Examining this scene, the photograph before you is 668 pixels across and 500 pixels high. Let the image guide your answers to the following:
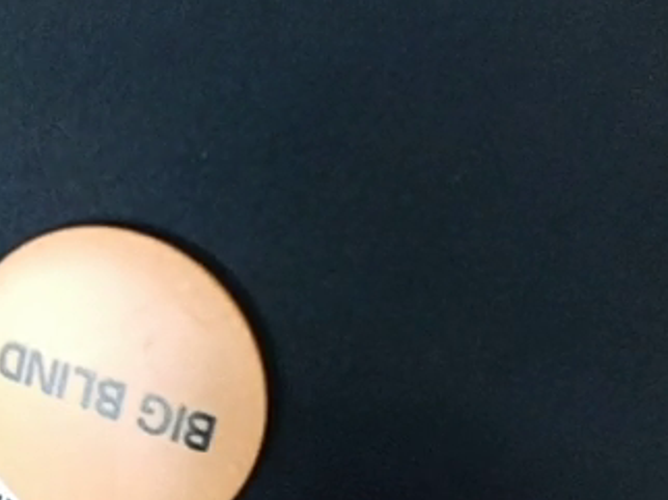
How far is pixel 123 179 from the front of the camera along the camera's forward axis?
3.91 inches

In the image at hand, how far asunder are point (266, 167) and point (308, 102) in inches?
0.42

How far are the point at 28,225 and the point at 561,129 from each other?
0.258 ft

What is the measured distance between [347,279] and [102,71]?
46mm

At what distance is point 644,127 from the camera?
0.096 meters

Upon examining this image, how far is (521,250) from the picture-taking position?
0.324 ft

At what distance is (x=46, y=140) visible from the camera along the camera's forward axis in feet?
0.325

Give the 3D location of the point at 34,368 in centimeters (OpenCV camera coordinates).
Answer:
(-4.4, 1.7, 9.8)

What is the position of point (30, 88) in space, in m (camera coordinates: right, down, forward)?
(-0.045, -0.024, 0.098)

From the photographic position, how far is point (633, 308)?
0.325 ft

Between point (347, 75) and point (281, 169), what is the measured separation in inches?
0.62

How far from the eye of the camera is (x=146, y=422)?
3.89 inches

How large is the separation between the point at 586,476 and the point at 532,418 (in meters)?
0.014

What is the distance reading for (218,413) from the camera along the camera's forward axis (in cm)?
9.9

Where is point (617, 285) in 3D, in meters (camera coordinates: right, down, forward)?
(0.041, 0.005, 0.099)

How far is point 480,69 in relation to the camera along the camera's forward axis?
9.6cm

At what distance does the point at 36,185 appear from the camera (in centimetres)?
10.0

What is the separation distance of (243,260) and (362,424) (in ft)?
0.096
